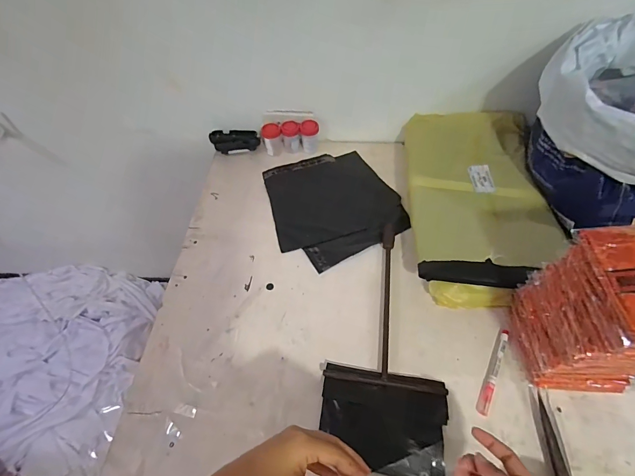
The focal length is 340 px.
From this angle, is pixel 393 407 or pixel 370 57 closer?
pixel 393 407

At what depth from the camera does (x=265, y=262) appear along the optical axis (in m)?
0.642

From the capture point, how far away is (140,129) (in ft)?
4.811

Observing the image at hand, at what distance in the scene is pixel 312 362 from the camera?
0.528m

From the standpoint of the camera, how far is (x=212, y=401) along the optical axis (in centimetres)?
50.4

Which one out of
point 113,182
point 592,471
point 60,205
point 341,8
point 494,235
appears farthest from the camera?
point 113,182

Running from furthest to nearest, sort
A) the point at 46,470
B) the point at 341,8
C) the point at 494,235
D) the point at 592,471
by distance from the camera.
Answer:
the point at 46,470, the point at 341,8, the point at 494,235, the point at 592,471

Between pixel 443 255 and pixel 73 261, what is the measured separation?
159.2 centimetres

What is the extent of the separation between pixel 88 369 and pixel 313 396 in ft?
3.680

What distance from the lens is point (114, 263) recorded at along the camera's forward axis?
1659 millimetres

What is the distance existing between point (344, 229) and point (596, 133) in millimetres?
424

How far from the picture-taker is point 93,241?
4.991 ft

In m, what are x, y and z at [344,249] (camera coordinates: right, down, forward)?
(0.052, 0.022, 0.655)

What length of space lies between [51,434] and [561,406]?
1.446 m

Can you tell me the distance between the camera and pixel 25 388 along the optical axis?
1.171 meters

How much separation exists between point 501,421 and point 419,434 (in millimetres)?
120

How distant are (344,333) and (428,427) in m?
0.178

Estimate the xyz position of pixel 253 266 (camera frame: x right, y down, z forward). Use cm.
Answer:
(-12.2, 5.5, 63.8)

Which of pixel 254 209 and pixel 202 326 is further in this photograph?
pixel 254 209

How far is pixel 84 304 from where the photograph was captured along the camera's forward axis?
142.2cm

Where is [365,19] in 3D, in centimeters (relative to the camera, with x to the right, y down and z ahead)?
(10.1, -46.3, 71.1)

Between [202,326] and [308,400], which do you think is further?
[202,326]

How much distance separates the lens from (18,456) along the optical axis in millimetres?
1081
